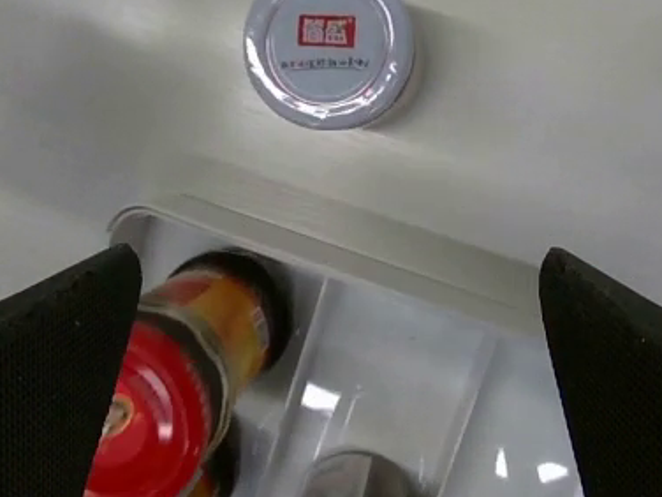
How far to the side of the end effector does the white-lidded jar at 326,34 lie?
left 8mm

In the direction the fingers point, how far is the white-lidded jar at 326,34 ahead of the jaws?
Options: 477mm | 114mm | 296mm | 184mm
114mm

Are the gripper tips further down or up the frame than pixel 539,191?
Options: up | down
down

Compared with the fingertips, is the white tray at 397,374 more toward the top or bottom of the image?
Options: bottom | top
bottom

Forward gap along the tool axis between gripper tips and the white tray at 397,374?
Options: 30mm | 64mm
64mm

